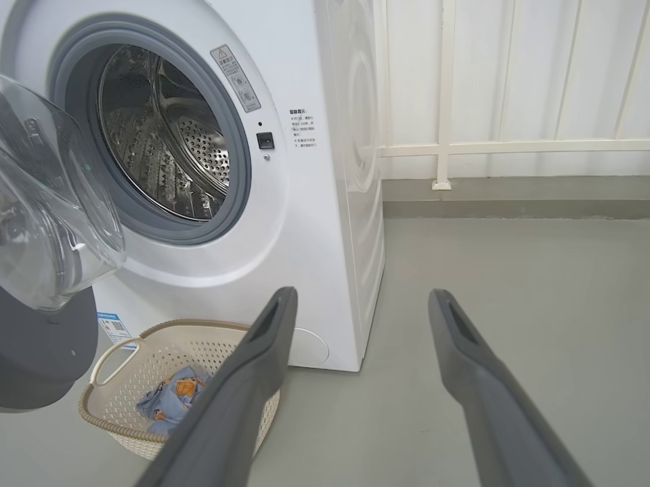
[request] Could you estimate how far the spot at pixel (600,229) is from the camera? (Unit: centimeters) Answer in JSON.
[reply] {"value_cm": 93.5}
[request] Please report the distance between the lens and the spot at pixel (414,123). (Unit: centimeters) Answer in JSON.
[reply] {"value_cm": 114.2}
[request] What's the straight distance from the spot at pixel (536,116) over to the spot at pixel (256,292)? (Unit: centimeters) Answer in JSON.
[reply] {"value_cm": 103.1}
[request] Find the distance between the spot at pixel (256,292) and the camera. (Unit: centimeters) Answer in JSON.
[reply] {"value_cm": 57.3}
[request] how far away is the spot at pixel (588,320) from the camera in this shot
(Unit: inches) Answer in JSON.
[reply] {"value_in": 25.5}
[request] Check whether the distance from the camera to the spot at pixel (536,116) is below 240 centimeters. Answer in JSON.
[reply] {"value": true}
